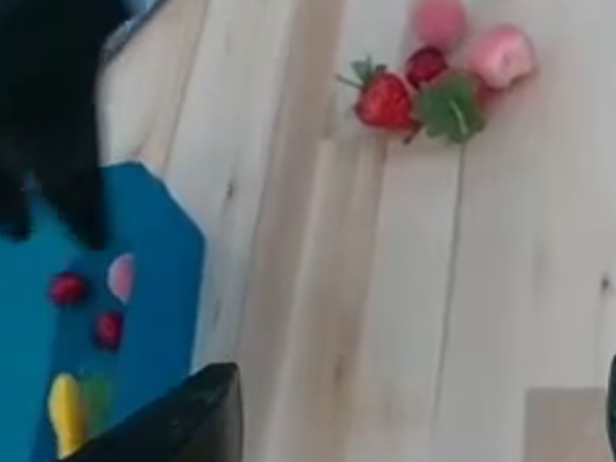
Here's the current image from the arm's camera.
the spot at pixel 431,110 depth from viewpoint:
44.5 cm
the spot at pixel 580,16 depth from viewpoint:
45.5 cm
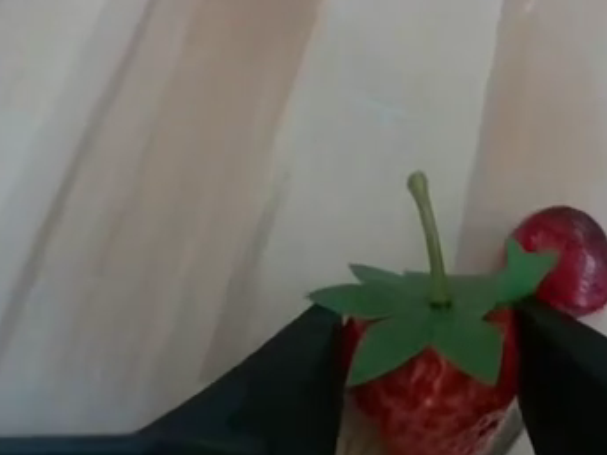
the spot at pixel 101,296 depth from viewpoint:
10.6 cm
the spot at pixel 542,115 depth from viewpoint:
12.7 cm
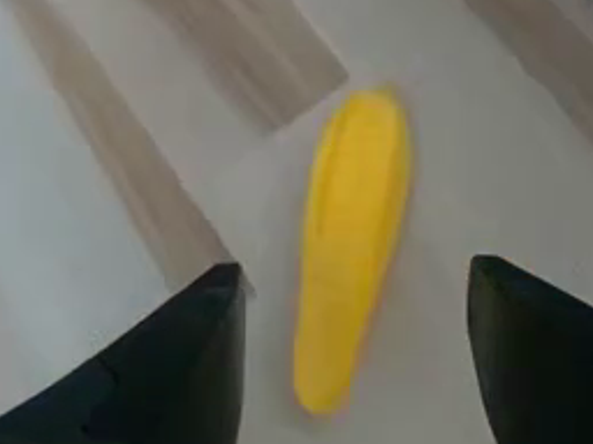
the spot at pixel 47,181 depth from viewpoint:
16.1 cm
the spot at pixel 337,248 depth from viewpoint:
14.5 cm
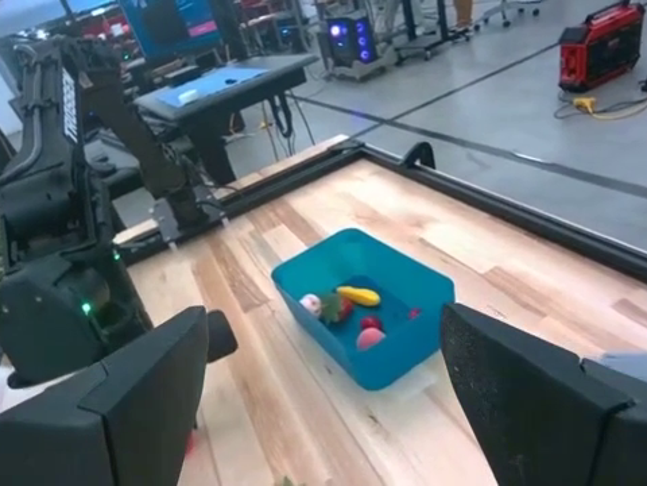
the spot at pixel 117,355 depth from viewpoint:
7.4 cm
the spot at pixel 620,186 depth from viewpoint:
216.2 cm
